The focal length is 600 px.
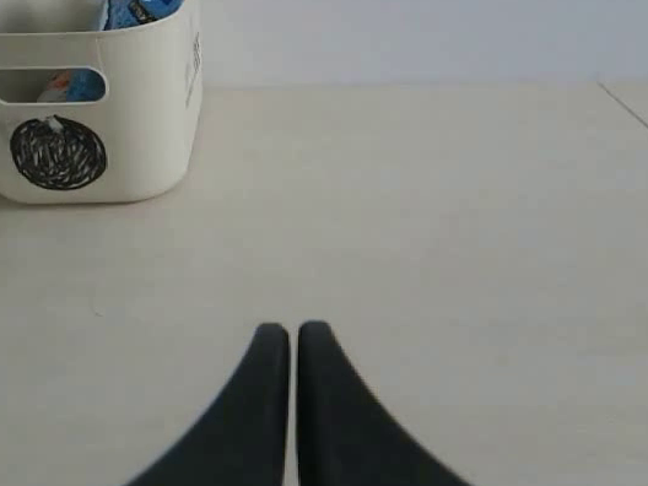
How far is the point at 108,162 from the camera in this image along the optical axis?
441 mm

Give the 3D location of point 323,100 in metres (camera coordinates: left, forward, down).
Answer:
(0.001, 0.636, -0.152)

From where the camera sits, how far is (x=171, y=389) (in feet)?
1.093

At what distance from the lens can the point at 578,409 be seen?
1.090 ft

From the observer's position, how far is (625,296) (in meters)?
0.402

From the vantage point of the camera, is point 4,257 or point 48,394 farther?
point 4,257

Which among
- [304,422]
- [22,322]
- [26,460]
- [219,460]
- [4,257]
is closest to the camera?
[219,460]

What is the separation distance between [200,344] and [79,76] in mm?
246

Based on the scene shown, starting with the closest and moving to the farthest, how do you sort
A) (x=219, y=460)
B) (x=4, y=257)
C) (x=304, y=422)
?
1. (x=219, y=460)
2. (x=304, y=422)
3. (x=4, y=257)

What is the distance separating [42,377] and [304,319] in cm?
15.2

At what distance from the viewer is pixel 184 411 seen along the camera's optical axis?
322 millimetres

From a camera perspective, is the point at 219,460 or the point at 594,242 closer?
the point at 219,460

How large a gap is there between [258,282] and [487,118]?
0.326m

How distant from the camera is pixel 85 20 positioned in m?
0.592

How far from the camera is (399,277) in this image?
1.348 ft

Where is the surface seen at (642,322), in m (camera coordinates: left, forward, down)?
(-0.194, 0.384, 0.048)

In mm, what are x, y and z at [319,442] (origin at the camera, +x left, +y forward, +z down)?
(1, 78, 25)

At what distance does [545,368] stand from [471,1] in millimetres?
413

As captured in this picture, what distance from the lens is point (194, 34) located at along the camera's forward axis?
19.82 inches

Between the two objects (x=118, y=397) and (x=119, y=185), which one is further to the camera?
(x=119, y=185)

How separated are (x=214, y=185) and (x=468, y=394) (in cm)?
26.6

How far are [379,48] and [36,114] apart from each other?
0.368m

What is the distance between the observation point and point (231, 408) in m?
0.085
